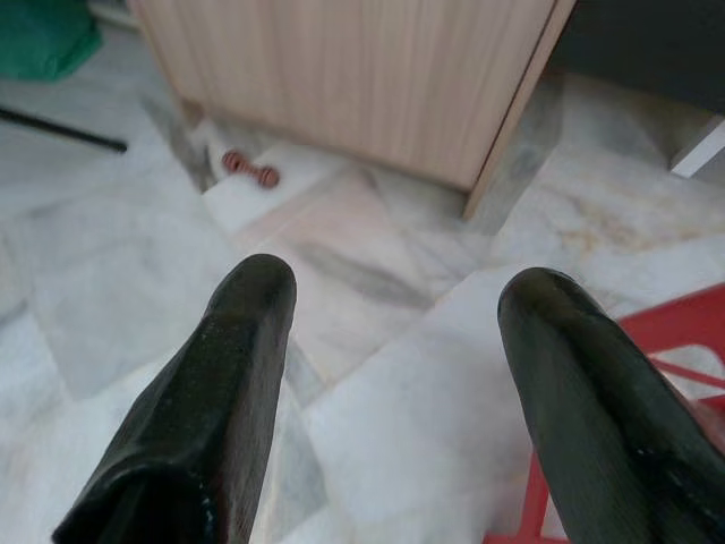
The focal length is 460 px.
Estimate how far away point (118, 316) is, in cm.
76.3
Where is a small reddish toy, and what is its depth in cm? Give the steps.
Location: (235, 161)
Edge pixels: (222, 156), (278, 182)
Span in the image = √((278 − 222)² + (182 − 156)²) = 62 px
True span ≈ 12.1 cm
Depth = focal length × true span / span in the image = 460 × 12.1 / 62 = 89.8 cm
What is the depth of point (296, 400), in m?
0.709
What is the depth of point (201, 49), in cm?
71.9
